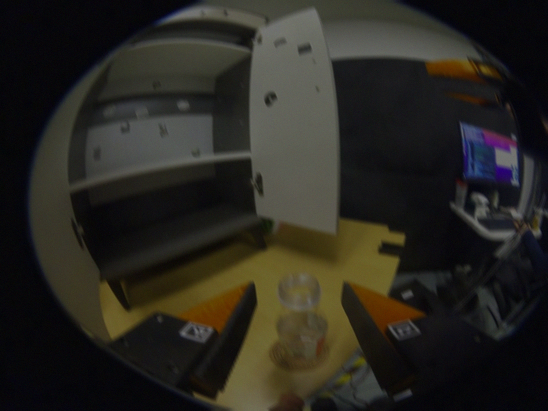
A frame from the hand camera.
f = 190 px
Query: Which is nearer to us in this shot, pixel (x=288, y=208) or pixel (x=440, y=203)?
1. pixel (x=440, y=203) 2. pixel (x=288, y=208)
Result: 2. pixel (x=288, y=208)
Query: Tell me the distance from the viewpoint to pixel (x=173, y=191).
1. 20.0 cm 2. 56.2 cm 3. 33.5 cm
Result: 2. 56.2 cm
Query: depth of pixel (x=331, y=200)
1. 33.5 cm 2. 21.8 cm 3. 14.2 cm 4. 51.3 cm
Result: 1. 33.5 cm
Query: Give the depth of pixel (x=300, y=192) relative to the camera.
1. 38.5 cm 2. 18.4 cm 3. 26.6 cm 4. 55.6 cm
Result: 1. 38.5 cm
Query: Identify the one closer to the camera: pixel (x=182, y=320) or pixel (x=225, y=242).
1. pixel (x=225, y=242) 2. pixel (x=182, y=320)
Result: 2. pixel (x=182, y=320)
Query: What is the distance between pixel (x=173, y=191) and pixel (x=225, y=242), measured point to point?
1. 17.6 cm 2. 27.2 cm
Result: 2. 27.2 cm
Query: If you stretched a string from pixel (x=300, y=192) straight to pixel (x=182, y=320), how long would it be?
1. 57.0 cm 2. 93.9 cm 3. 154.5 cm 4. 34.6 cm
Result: 4. 34.6 cm
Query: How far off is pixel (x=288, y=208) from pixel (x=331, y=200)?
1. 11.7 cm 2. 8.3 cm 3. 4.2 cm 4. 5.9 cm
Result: 1. 11.7 cm
